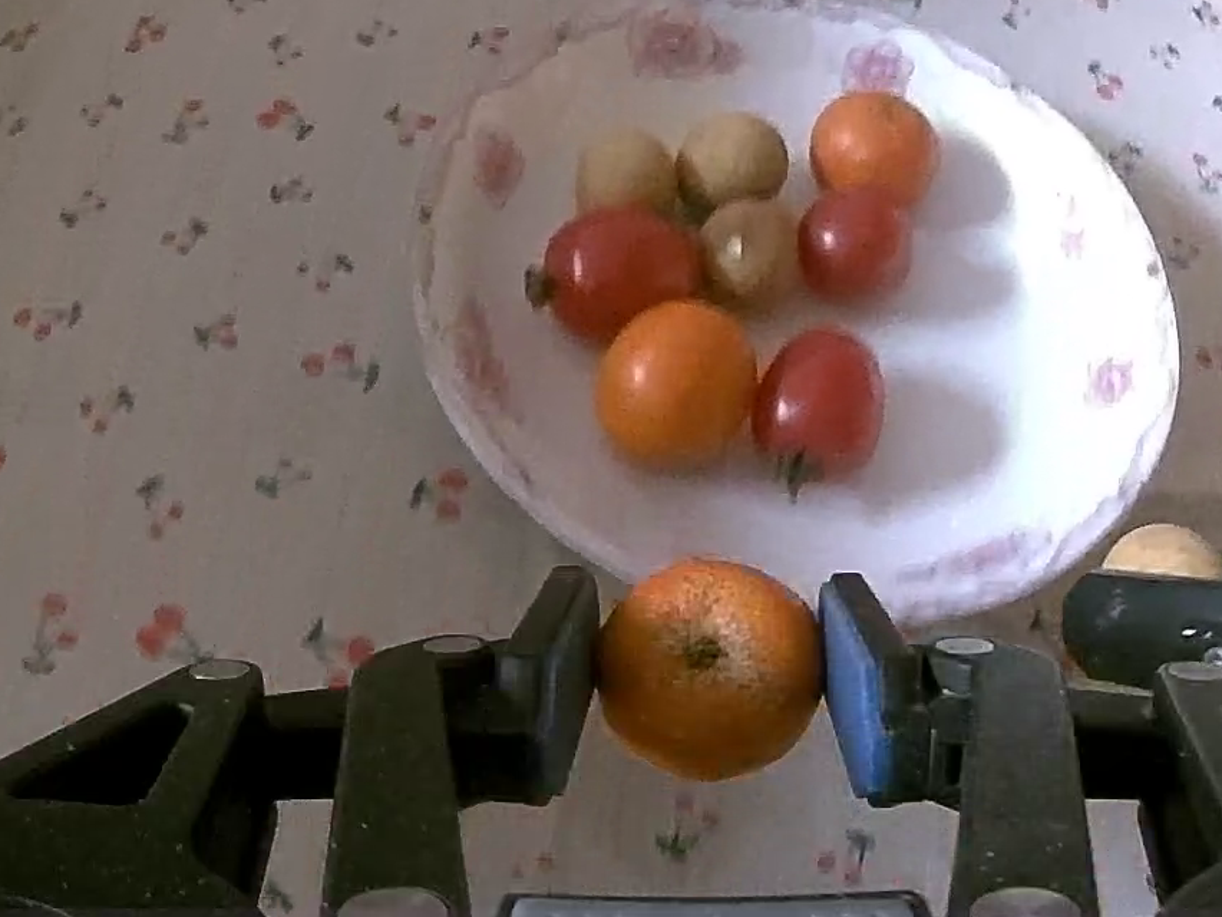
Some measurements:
1. Could you estimate how far the orange fruit at <706, 653> is from the camera, in cm? Return JSON.
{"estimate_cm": 13.7}
2. To pick up the small orange at <881, 142>, how wide is it across, in cm? Return JSON.
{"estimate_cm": 3.4}
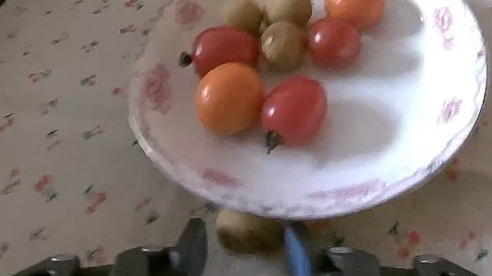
3. Could you estimate how far the orange at <229, 96> is from the camera, in cm? Return JSON.
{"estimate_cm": 19.0}
4. To pick up the small round brown fruit at <284, 41>, how wide is it across, in cm? Return JSON.
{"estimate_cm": 2.4}
